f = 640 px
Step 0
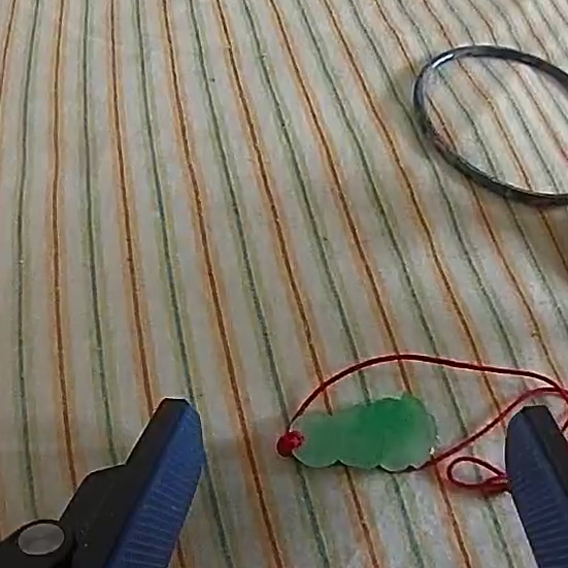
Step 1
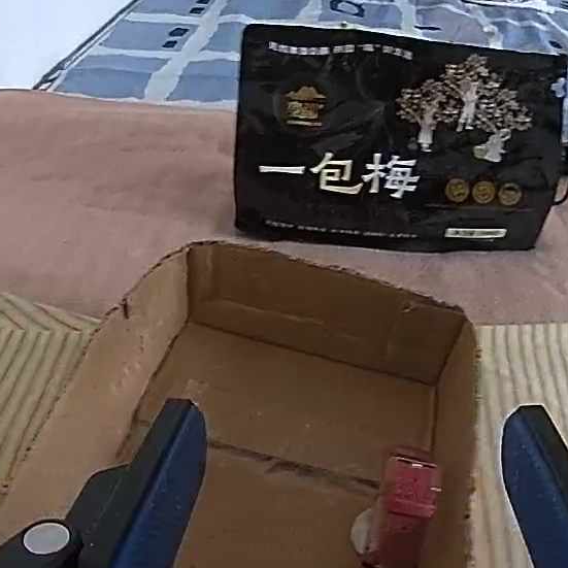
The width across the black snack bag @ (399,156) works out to 152 millimetres.
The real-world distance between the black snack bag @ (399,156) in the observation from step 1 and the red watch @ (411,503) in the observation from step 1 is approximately 267 millimetres.
